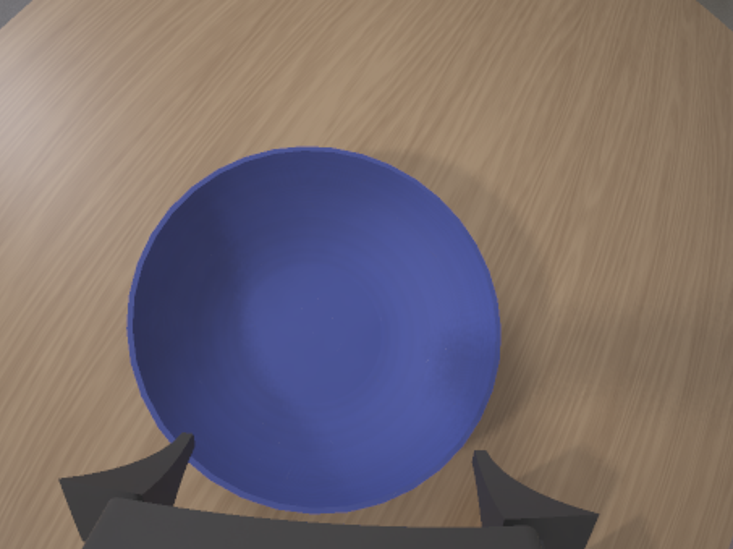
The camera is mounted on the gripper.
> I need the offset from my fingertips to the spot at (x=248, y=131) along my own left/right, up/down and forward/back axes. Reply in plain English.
Roughly 70mm left, 89mm up and 202mm forward.
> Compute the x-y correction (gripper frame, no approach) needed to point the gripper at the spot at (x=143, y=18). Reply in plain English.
Just 164mm left and 181mm up.
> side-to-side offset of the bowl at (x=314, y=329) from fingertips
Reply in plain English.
Best guess: 20mm left.
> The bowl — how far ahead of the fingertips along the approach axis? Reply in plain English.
About 127mm, forward only.
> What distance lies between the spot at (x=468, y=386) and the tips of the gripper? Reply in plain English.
123mm in a straight line.
